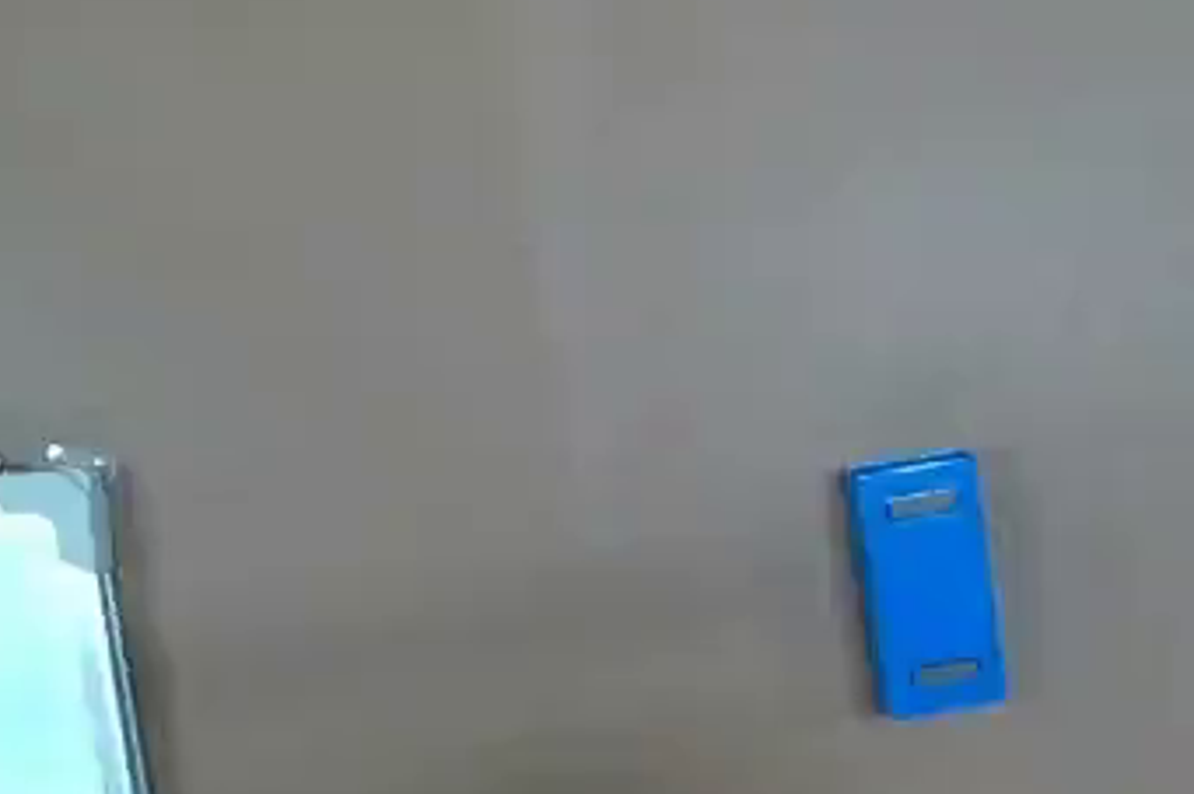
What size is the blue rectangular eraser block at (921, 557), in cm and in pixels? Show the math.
Physical size ≈ 10.8 cm
Endpoints: (908, 461), (943, 711)
Apparent size = sqrt((943 - 908)^2 + (711 - 461)^2) = 252 px
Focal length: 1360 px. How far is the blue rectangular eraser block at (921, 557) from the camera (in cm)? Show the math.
Distance from the camera = focal length * physical size / apparent size = 1360 * 10.8 / 252 = 58.3 cm
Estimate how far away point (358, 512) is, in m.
0.596
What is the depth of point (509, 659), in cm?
60.3
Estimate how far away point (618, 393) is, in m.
0.590
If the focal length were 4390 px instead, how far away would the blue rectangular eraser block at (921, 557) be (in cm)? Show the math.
Distance from the camera = focal length * physical size / apparent size = 4390 * 10.8 / 252 = 188.1 cm
